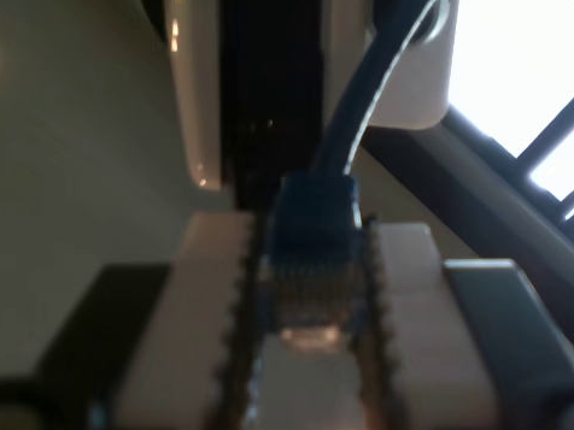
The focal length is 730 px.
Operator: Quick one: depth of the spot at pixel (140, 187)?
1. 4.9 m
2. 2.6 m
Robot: 2.
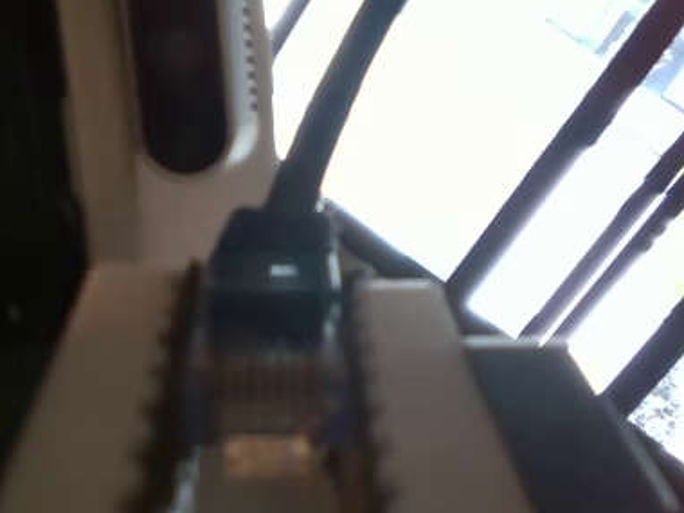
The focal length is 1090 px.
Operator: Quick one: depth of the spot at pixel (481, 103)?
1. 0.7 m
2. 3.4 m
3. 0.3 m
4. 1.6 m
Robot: 2.
